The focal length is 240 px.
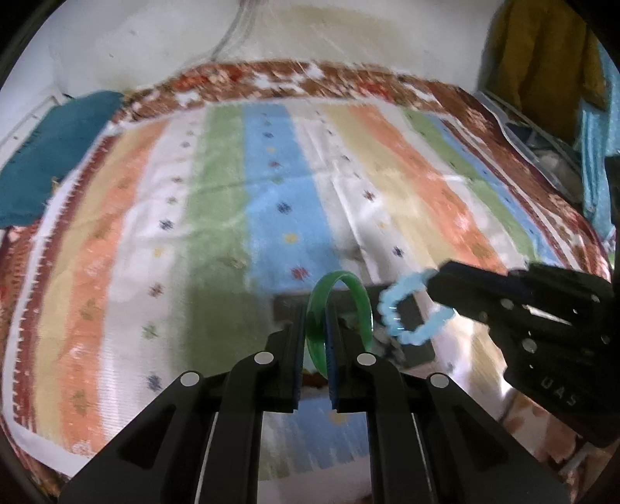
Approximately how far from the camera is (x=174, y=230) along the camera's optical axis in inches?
12.22

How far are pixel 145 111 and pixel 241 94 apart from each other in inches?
13.58

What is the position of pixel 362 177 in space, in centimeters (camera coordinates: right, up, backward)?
(8.8, 14.3, -41.4)

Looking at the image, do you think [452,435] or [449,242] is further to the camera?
[449,242]

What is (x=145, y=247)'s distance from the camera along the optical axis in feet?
0.928

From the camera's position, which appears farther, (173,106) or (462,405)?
(173,106)

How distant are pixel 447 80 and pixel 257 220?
1257 millimetres

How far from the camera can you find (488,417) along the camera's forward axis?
4.3 cm

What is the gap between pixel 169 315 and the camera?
23.5 cm

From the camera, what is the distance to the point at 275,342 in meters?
0.094

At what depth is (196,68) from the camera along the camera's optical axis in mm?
622

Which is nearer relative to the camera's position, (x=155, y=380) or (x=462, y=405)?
(x=462, y=405)

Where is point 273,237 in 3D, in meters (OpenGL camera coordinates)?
(-0.055, 0.026, -0.326)

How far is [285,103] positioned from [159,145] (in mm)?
374

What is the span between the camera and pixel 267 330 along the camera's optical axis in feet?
0.818

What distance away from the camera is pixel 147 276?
0.259 metres

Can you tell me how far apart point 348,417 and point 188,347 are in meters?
0.182
